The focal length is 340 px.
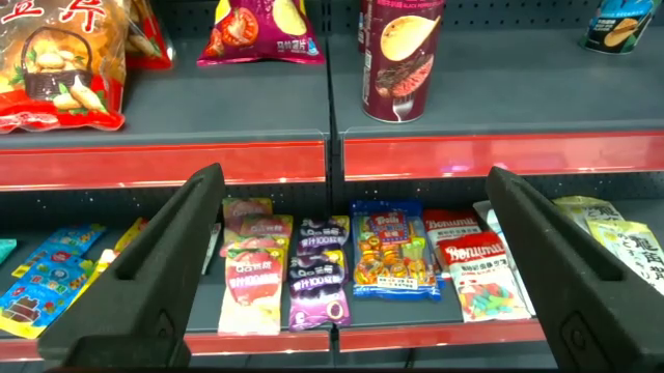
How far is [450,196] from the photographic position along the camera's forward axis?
0.785 metres

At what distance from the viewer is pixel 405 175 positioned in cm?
33.0

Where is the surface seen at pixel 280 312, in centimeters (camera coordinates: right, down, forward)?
(-9.4, 22.0, 62.3)

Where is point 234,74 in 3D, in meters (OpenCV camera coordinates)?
(-0.126, -0.154, 0.441)

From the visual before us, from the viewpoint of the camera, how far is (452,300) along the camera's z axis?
0.637 metres

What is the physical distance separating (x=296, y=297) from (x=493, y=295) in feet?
1.194

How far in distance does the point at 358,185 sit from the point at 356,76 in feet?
1.166

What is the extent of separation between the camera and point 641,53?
1.542 ft

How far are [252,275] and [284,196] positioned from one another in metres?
0.184

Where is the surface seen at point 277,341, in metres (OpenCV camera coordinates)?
(-0.098, 0.266, 0.607)

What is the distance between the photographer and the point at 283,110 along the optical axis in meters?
0.360

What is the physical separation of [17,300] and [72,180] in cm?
60.2

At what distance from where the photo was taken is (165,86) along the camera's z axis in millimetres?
417

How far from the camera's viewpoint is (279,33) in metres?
0.423

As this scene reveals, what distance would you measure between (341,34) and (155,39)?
27.1 centimetres

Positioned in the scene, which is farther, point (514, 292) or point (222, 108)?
point (514, 292)

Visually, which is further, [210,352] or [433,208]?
[433,208]

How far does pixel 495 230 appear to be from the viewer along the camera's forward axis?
0.701 m

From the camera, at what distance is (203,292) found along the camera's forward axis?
0.667 m

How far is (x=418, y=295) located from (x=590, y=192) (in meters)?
0.533

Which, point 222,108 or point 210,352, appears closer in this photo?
point 222,108

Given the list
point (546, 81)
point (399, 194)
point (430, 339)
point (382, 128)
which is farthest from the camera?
point (399, 194)

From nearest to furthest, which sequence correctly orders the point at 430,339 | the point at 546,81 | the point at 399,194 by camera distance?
the point at 546,81 → the point at 430,339 → the point at 399,194
